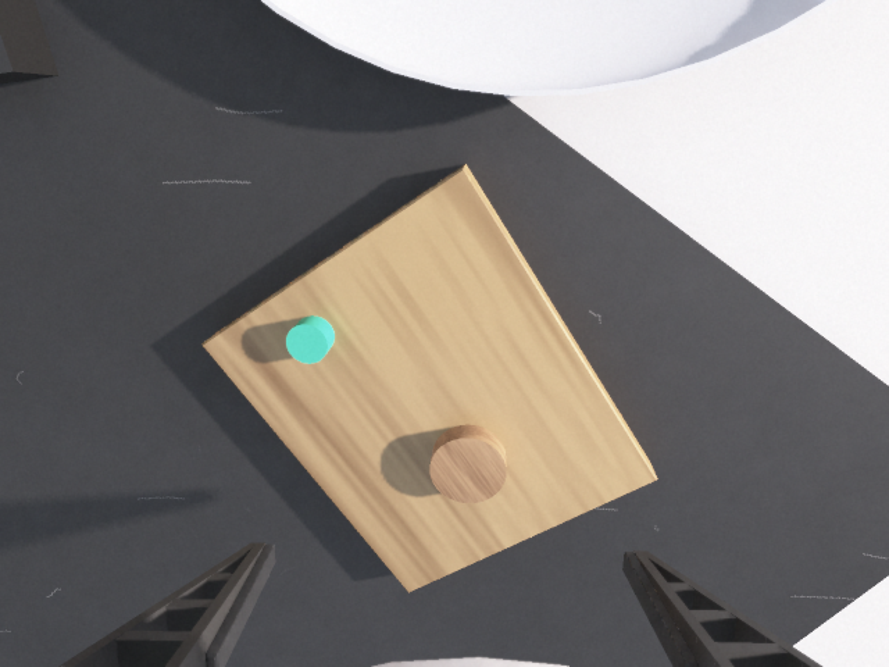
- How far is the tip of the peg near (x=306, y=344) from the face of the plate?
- approximately 7 millimetres
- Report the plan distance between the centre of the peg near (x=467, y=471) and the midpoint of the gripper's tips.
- approximately 8 millimetres
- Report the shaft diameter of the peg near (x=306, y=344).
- approximately 11 millimetres
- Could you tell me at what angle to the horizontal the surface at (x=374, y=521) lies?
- approximately 0°
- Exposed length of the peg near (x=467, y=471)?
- approximately 7 millimetres
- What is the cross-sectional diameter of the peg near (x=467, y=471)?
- approximately 21 millimetres
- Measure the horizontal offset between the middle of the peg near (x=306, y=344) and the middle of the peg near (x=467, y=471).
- approximately 54 millimetres
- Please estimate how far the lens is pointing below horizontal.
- approximately 68°
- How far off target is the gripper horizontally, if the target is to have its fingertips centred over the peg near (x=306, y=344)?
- approximately 48 millimetres
